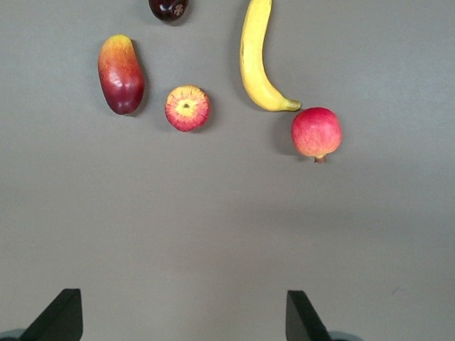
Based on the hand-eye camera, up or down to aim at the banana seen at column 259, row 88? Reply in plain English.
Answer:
To line up on the banana seen at column 259, row 88, the camera view shows the gripper should go up.
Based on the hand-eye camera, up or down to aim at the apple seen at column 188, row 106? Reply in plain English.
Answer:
To line up on the apple seen at column 188, row 106, the camera view shows the gripper should go up.
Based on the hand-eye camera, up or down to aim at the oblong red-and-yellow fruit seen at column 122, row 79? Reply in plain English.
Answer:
To line up on the oblong red-and-yellow fruit seen at column 122, row 79, the camera view shows the gripper should go up.
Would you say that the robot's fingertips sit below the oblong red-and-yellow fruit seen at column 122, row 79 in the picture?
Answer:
Yes.
